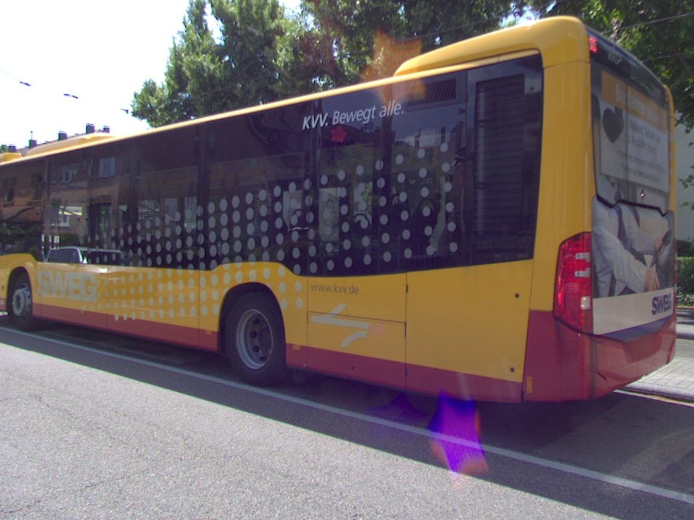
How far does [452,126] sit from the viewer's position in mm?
4832

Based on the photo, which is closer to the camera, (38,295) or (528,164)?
(528,164)

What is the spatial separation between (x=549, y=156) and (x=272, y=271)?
290 centimetres

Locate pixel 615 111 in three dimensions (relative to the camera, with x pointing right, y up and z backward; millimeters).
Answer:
(1979, 1061, -4461)

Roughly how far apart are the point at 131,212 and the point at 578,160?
30.3ft

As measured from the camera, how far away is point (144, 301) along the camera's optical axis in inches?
294

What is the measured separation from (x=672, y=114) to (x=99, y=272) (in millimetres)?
7004

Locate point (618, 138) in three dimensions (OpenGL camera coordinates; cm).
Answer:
(199, 86, -445)

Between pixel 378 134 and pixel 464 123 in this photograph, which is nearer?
pixel 464 123

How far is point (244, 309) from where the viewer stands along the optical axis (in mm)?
6342

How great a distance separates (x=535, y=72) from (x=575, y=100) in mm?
323

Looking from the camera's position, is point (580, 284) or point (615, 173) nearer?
point (580, 284)

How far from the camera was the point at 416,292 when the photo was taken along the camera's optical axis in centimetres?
485

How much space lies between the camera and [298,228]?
6718 mm

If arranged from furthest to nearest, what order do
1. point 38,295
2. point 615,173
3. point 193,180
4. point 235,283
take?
point 38,295 > point 193,180 > point 235,283 > point 615,173

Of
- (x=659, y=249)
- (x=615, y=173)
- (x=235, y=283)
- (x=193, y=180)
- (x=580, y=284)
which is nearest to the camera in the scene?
(x=580, y=284)

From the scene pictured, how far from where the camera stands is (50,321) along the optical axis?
9.31m

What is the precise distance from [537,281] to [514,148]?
0.97m

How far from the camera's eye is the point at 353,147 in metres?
5.47

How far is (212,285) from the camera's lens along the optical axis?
6.58 m

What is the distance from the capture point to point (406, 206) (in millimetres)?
5401

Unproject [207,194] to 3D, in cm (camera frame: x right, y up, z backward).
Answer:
(-239, 110, -1057)

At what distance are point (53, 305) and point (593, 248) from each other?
7.85 m
